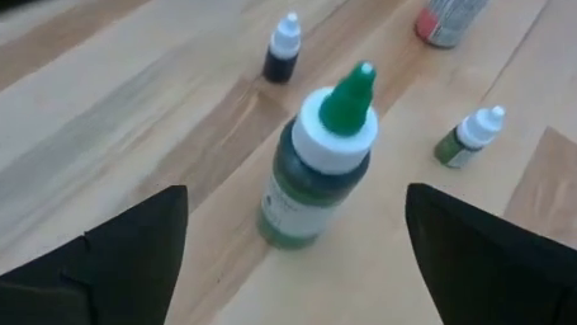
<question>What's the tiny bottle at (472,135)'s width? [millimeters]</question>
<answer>18</answer>
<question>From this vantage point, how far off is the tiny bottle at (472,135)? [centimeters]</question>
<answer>22.6</answer>
